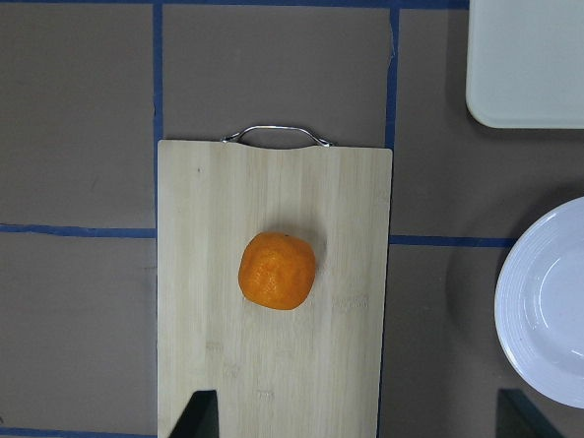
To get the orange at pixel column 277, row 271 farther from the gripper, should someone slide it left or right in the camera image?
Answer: Left
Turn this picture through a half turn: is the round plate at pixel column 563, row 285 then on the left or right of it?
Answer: Left
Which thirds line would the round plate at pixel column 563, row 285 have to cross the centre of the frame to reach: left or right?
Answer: Left
